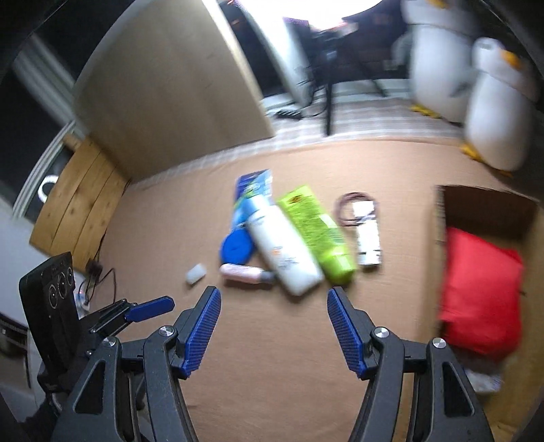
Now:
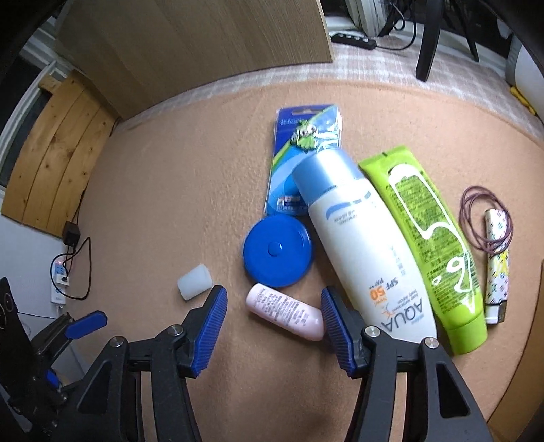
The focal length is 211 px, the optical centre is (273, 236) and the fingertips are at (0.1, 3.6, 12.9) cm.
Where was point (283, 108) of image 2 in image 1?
[242, 175]
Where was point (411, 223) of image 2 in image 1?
[300, 222]
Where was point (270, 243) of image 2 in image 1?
[232, 243]
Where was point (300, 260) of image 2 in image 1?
[247, 248]
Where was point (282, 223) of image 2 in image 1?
[238, 234]
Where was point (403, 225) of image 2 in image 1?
[297, 223]
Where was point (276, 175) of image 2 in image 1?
[236, 212]
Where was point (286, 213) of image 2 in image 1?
[240, 229]
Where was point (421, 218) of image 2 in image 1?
[306, 218]
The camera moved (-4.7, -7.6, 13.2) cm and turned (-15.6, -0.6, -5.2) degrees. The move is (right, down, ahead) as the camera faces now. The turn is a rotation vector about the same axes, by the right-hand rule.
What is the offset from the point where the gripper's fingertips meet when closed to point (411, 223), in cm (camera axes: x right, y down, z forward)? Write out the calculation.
Match in image 1: (300, 222)
Lens distortion: too large to triangulate
Estimated depth ≈ 11.4 cm
Right of the camera ≈ 8.9 cm
Down from the camera ≈ -0.8 cm
From the fingertips = (right, down, depth) - fingertips = (8.9, -0.8, 11.4) - (0.1, 3.6, 12.9) = (8.8, -4.4, -1.5) cm
Between the fingers? no
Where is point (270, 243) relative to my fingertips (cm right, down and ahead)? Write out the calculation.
Match in image 1: (232, 243)
Lens distortion: small
Corrected for the turn = (232, 243) rotated by (15.6, 0.6, 5.2) degrees = (235, 181)
Parallax in y = 181 - 243 = -62 px
Pixels from centre = 181 - 236 = -55 px
Depth = (focal length × move down - pixels from centre × move ahead) / parallax = (211 × (-7.6) - (-55) × 13.2) / (-62) = (-1603.6 - (-726)) / (-62) = -877.6 / (-62) = 14.2 cm
Right of the camera = (x - centre x) × depth / focal length = (270 - 273) × 14.2 / 211 = -0.2 cm
Down from the camera = (y - centre y) × depth / focal length = (243 - 236) × 14.2 / 211 = 0.5 cm
From the fingertips = (right, down, depth) - fingertips = (-0.2, 0.5, 14.2) - (0.1, 3.6, 12.9) = (-0.3, -3.1, 1.3) cm
Between the fingers? no
